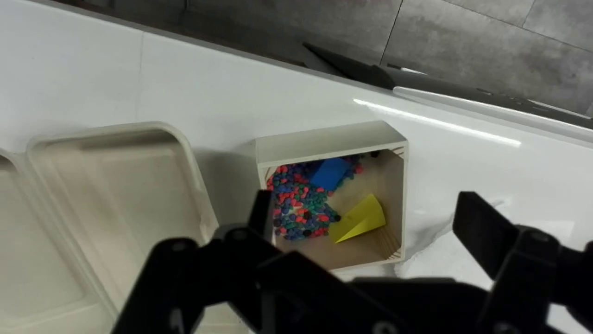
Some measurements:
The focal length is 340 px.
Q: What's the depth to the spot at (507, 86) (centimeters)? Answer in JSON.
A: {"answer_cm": 116.6}
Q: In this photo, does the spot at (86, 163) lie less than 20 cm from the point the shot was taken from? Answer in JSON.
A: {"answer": false}
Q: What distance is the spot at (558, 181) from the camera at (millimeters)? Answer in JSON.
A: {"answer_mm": 408}
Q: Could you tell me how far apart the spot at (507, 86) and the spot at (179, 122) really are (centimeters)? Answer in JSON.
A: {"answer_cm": 120.8}
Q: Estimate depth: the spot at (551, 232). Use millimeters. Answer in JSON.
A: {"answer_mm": 442}
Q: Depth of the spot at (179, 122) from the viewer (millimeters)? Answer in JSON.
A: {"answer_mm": 318}
